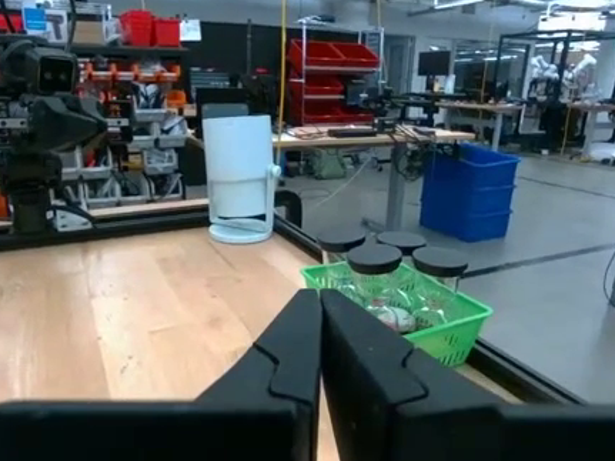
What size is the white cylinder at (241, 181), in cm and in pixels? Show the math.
True span ≈ 14.6 cm
Edge pixels: (236, 118), (244, 216)
Span in pixels = √((244 - 236)² + (216 - 118)²) = 98 px
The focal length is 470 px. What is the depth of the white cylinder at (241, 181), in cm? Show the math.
Depth = focal length · true span / span in pixels = 470 · 14.6 / 98 = 70.0 cm
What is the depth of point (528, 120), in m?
5.27
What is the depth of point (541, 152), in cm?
540.8
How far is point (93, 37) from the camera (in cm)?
211.6
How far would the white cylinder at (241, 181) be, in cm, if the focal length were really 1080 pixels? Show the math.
Depth = focal length · true span / span in pixels = 1080 · 14.6 / 98 = 160.9 cm
